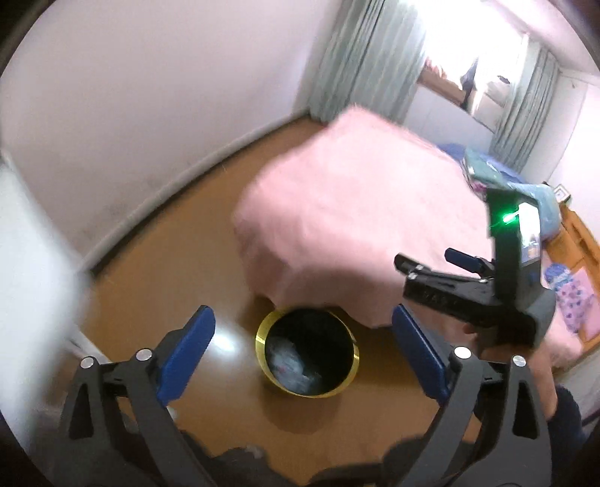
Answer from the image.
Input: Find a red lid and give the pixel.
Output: I don't see any red lid in this image.
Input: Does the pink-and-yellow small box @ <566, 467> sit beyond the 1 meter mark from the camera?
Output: This photo doesn't show any pink-and-yellow small box.
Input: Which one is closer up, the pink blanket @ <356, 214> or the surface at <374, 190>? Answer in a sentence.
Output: The pink blanket @ <356, 214> is closer.
